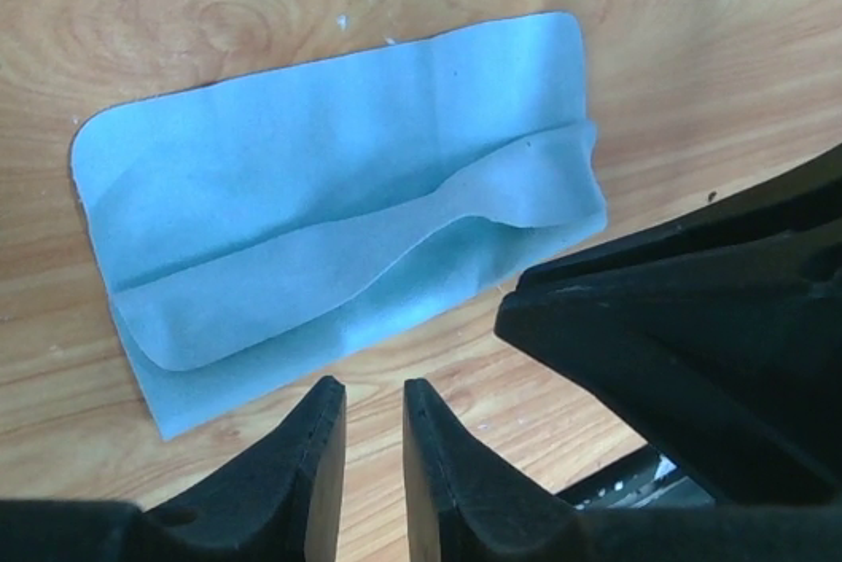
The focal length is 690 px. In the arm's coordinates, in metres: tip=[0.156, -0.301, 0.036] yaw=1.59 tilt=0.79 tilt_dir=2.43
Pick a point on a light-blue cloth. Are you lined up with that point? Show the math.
Light-blue cloth: pixel (319, 196)
Spot straight below the gripper: (321, 354)
Error right in the image ≈ 0.002 m
Error up in the image ≈ 0.038 m
Image right, in the arm's axes = (cos(yaw), sin(yaw)) = (cos(1.59), sin(1.59)) = (-0.019, 1.000)
Image up, in the arm's axes = (-sin(yaw), cos(yaw)) = (-1.000, -0.019)
Move = error right × image right + error up × image up = 0.002 × (-0.019, 1.000) + 0.038 × (-1.000, -0.019) = (-0.038, 0.001) m
Goal = tip + move = (0.156, -0.301) + (-0.038, 0.001) = (0.118, -0.300) m
Distance to move = √((-0.038)² + 0.001²) = 0.038 m
Lined up (within 0.02 m)? 0.038 ≥ 0.02, so no
